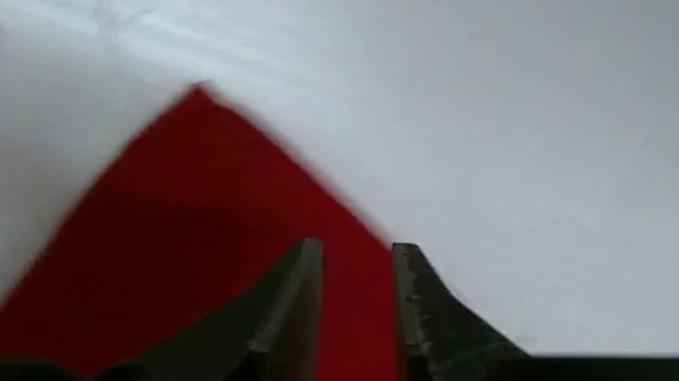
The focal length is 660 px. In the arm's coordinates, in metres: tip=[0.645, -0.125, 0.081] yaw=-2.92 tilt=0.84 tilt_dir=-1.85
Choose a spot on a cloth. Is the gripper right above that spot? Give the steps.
Cloth: at (203, 200)
Going straight down, the gripper lands at: (269, 205)
Gap right in the picture ≈ -0.021 m
Gap up in the picture ≈ 0.004 m
Picture right, in the arm's axes = (cos(yaw), sin(yaw)) = (cos(-2.92), sin(-2.92)) = (-0.976, -0.220)
Picture up, in the arm's axes = (-sin(yaw), cos(yaw)) = (0.220, -0.976)
Move = gap right × picture right + gap up × picture up = -0.021 × (-0.976, -0.220) + 0.004 × (0.220, -0.976) = (0.021, 0.001) m
Target = tip + move = (0.645, -0.125) + (0.021, 0.001) = (0.666, -0.124) m
Length of the move = √(0.021² + 0.001²) = 0.021 m
Lined up (within 0.02 m)? 0.021 ≥ 0.02, so no
